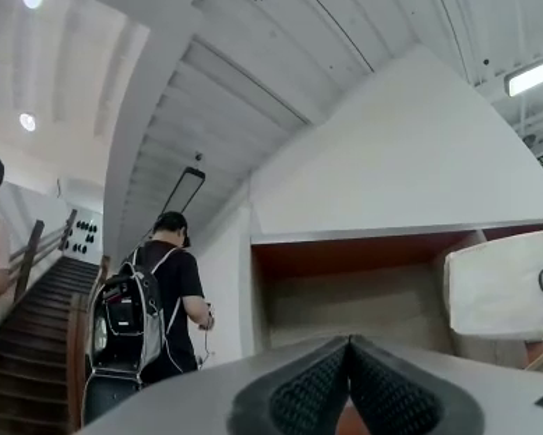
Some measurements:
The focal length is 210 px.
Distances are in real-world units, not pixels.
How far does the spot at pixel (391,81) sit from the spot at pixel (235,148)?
~1.5 metres
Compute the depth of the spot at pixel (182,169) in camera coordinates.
~2.3 metres
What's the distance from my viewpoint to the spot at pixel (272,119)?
~1.8 metres
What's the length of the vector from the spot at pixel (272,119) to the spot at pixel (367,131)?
~0.9 metres
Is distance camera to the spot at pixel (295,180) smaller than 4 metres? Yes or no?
yes
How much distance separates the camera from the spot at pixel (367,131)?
~1.2 metres
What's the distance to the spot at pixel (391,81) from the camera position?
~1.1 metres
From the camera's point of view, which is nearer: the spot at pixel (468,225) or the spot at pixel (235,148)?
the spot at pixel (468,225)
